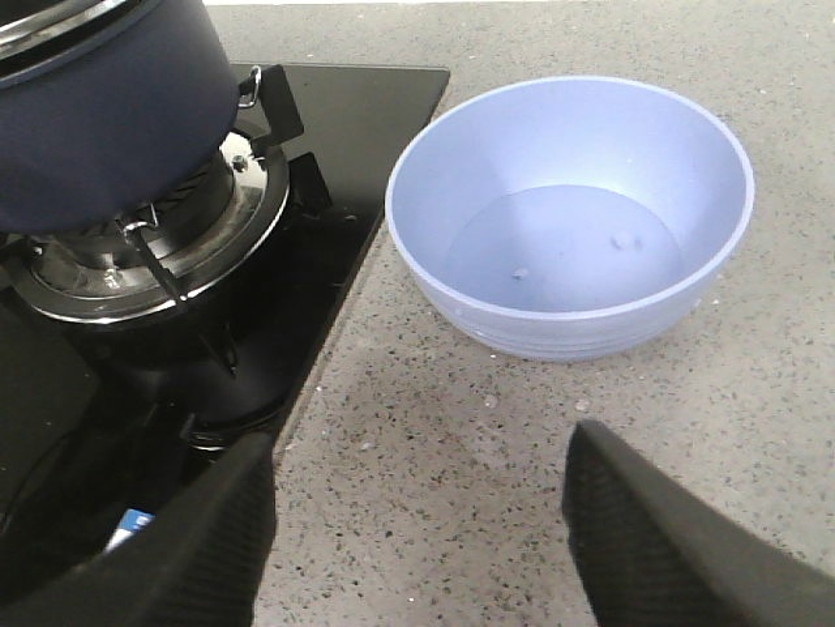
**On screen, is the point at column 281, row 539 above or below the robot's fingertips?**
below

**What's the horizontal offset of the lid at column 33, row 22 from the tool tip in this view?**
0.147 m left

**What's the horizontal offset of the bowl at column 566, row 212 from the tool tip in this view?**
0.079 m right

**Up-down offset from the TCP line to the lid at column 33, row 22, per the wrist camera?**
0.084 m up

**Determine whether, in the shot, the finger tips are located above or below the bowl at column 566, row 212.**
below

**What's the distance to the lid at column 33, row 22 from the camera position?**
roughly 0.246 m

